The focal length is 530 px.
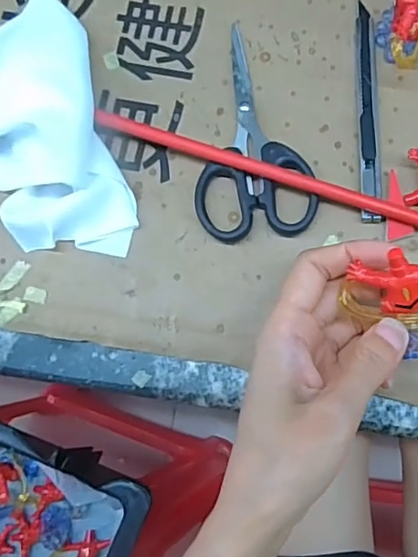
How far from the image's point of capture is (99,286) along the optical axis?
30.4 centimetres

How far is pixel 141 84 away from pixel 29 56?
0.061 m

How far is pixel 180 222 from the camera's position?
305 mm

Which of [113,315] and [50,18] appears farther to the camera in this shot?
[50,18]

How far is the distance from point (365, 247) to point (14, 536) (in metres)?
0.457

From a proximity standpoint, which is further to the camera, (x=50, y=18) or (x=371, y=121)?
(x=50, y=18)

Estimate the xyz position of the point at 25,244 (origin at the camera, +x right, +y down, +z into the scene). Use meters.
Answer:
(-0.096, -0.017, 0.312)

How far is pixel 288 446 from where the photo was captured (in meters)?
0.201

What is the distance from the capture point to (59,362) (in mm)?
309

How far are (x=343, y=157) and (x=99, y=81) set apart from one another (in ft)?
0.488

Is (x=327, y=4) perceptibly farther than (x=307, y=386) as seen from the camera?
Yes

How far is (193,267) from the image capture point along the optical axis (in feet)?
0.979

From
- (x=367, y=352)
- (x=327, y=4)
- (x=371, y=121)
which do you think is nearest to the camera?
(x=367, y=352)

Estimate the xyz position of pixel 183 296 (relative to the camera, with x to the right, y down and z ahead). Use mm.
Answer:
(-11, 11, 296)

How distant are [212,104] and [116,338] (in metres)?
0.144

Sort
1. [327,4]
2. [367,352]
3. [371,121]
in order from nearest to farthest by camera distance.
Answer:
[367,352]
[371,121]
[327,4]

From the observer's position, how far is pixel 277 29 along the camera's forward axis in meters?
0.324

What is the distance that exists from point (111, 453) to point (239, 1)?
85.2cm

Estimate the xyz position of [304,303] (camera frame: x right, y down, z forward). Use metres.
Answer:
(0.044, 0.012, 0.233)

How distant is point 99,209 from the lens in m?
0.305

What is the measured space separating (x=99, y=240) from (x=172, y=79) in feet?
0.344

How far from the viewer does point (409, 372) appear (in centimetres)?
26.5

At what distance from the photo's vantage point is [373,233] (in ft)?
0.932
